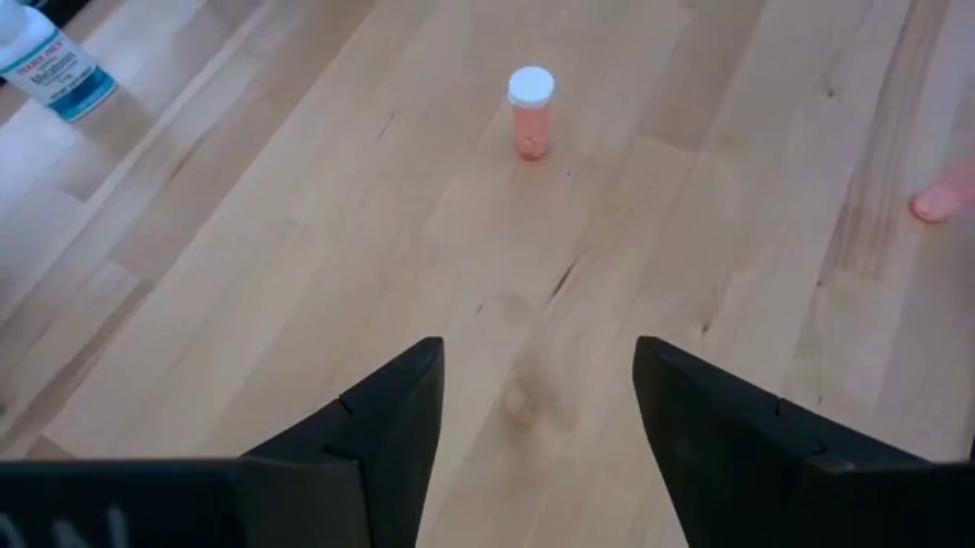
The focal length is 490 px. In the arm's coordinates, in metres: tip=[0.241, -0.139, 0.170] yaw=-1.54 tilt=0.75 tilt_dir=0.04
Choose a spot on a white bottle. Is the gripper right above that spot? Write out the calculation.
White bottle: at (46, 66)
Where the gripper would land: (514, 440)
Offset right in the picture: about -0.328 m
Offset up in the picture: about 0.251 m
Picture right, in the arm's axes = (cos(yaw), sin(yaw)) = (cos(-1.54), sin(-1.54)) = (0.031, -1.000)
Picture up, in the arm's axes = (-sin(yaw), cos(yaw)) = (1.000, 0.031)
Move = offset right * picture right + offset up * picture up = -0.328 * (0.031, -1.000) + 0.251 * (1.000, 0.031) = (0.241, 0.336) m
New position = tip + move = (0.241, -0.139) + (0.241, 0.336) = (0.482, 0.197) m
Length of the move = sqrt(0.241^2 + 0.336^2) = 0.413 m
Lined up (within 0.02 m)? 0.413 >= 0.02, so no
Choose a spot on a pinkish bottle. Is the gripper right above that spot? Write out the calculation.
Pinkish bottle: at (533, 82)
Where the gripper would land: (514, 440)
Offset right in the picture: about 0.014 m
Offset up in the picture: about 0.192 m
Picture right, in the arm's axes = (cos(yaw), sin(yaw)) = (cos(-1.54), sin(-1.54)) = (0.031, -1.000)
Picture up, in the arm's axes = (-sin(yaw), cos(yaw)) = (1.000, 0.031)
Move = offset right * picture right + offset up * picture up = 0.014 * (0.031, -1.000) + 0.192 * (1.000, 0.031) = (0.192, -0.008) m
New position = tip + move = (0.241, -0.139) + (0.192, -0.008) = (0.433, -0.147) m
Length of the move = sqrt(0.192^2 + (-0.008)^2) = 0.192 m
Lined up (within 0.02 m)? 0.192 >= 0.02, so no
